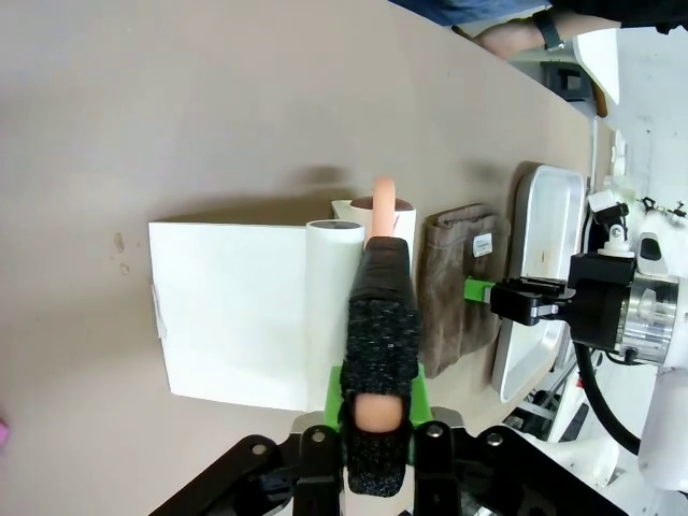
further back: the spot at pixel (135,474) or the lint roller handle at (378,324) - the spot at pixel (135,474)
the spot at pixel (118,112)–the lint roller handle at (378,324) distance - 16.1 centimeters
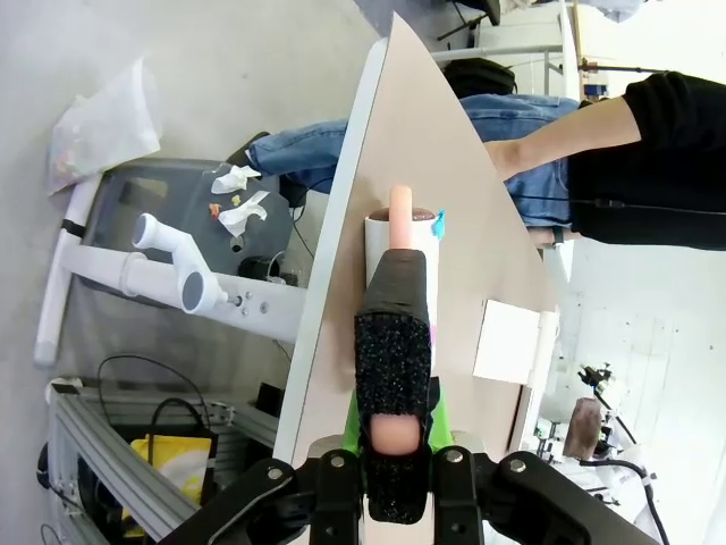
further back: the spot at pixel (669,43) or the table at (455,170) - the spot at pixel (669,43)
the table at (455,170)–the spot at pixel (705,203) distance - 55.3 centimeters
